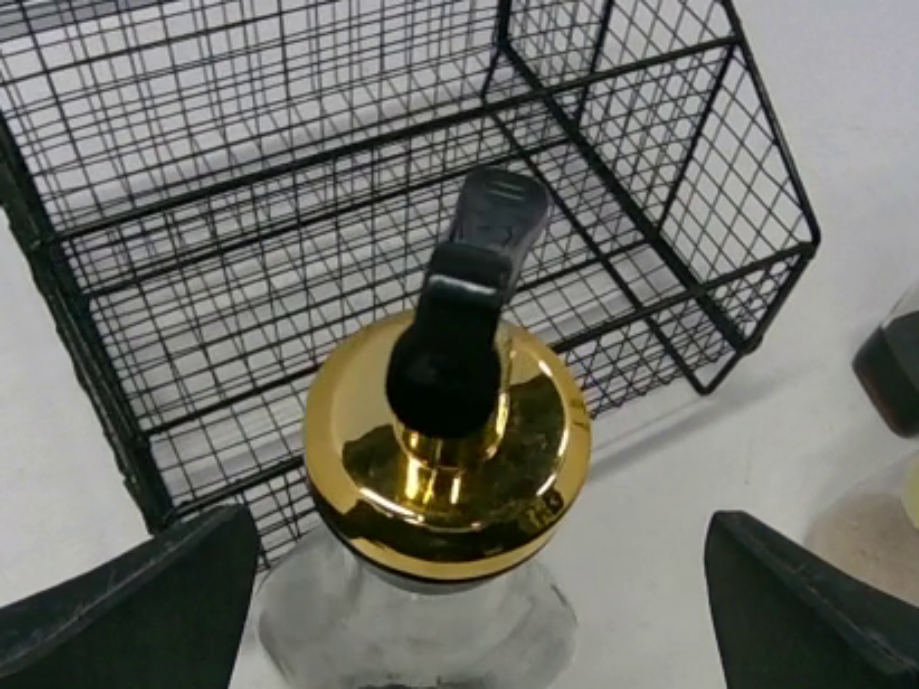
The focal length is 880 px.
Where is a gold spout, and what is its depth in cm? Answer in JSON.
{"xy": [448, 437], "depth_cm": 7.7}
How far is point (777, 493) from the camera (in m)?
0.403
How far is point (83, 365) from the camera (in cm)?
24.1
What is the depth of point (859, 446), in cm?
42.2
